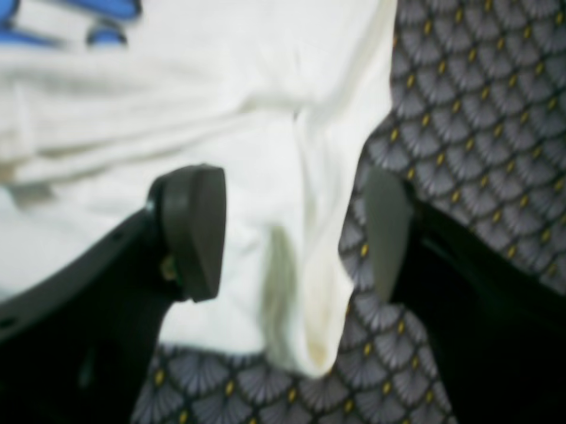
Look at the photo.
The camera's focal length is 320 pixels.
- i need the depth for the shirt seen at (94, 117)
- Roughly 16.1 centimetres from the viewpoint.
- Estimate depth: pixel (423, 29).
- About 20.9 centimetres.
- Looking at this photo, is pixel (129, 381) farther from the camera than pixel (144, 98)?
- nope
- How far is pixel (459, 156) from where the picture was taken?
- It's roughly 21.8 centimetres from the lens.
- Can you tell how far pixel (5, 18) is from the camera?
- The camera is 15.2 centimetres from pixel (5, 18).
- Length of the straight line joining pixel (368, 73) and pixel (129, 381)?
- That's roughly 19.5 centimetres.
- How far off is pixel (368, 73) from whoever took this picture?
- It's roughly 19.8 centimetres from the lens.
